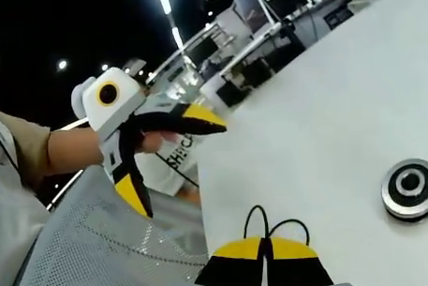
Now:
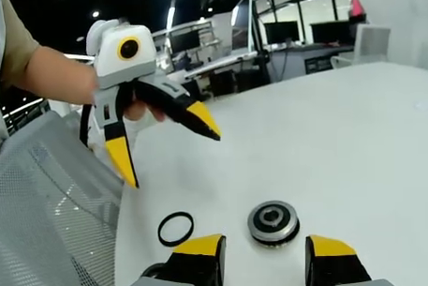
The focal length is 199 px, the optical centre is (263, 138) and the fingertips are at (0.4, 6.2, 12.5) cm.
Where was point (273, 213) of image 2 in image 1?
[411, 178]
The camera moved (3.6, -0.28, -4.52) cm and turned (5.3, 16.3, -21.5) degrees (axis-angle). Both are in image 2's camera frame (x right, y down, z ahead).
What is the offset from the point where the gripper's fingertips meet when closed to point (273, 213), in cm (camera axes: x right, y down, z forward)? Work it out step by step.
In image 1: (411, 178)
Lens distortion: too large to triangulate
Depth by eye: about 15.9 cm
Right of the camera: about 0.8 cm
Down from the camera: about 6.3 cm
Offset = (right, down, depth) - fingertips = (0.8, 6.3, 15.9) - (0.4, 6.2, 12.5) = (0.4, 0.1, 3.4) cm
Between the fingers? no
